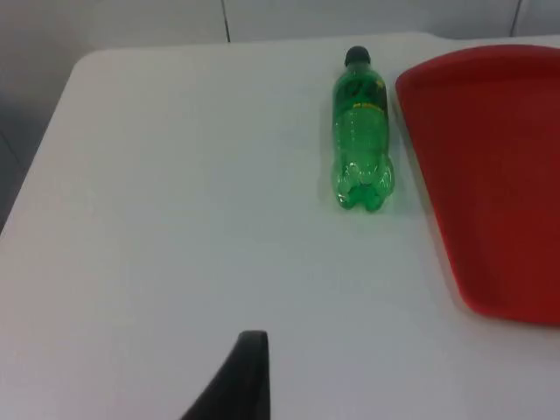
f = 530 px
The camera is separated from the tray located at (490, 175) by 0.554 m.
The camera is separated from the spot at (56, 299) by 0.484 m.
The camera is separated from the spot at (201, 146) by 0.614 m.
The camera is separated from the spot at (381, 40) by 0.738 m.
The camera is separated from the spot at (66, 353) by 0.448 m.
The camera is separated from the spot at (451, 402) by 0.404 m.
The Euclidean distance from the tray located at (490, 175) to the spot at (451, 402) measures 0.252 m.
Measured from the camera, the spot at (288, 58) is 0.724 m away.
